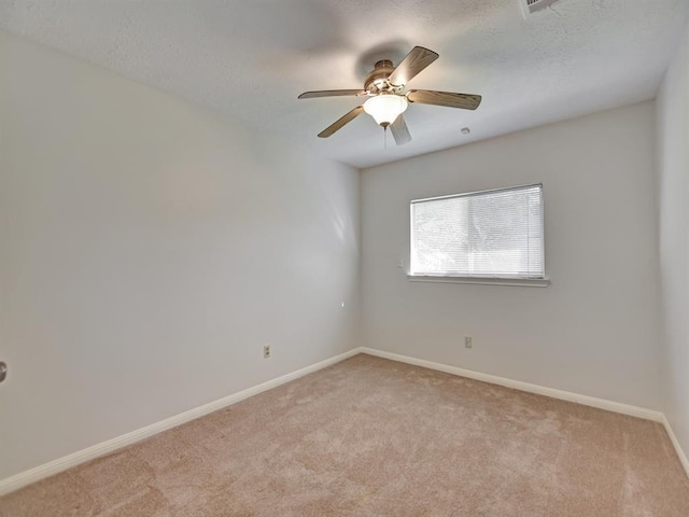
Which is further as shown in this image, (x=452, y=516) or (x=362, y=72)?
(x=362, y=72)

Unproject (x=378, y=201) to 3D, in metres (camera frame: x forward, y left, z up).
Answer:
(4.04, -0.42, 0.71)

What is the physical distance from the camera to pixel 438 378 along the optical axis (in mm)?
3252

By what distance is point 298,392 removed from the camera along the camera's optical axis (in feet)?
9.63

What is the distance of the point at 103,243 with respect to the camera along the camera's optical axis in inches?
80.8

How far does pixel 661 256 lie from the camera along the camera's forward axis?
90.1 inches

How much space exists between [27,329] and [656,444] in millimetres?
3852

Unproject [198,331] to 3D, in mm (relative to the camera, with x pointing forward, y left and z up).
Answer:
(2543, 1151, -573)

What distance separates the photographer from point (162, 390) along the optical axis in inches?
91.7

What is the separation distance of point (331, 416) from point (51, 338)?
73.7 inches

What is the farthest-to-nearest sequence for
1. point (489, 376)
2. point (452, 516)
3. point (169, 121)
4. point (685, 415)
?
point (489, 376)
point (169, 121)
point (685, 415)
point (452, 516)

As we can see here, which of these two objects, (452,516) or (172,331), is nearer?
(452,516)

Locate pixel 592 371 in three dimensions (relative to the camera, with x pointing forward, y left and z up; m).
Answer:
(2.64, -2.03, -0.92)

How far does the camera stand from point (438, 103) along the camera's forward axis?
6.35ft

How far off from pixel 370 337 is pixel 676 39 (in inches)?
139

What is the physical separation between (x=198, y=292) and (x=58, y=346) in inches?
34.5

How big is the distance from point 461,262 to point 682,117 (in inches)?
74.9

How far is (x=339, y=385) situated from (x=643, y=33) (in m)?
3.23

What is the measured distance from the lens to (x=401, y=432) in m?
2.27

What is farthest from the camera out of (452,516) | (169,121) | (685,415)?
(169,121)

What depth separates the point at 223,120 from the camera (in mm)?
2717

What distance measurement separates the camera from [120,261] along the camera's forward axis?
6.97 feet

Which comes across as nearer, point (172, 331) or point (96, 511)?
point (96, 511)
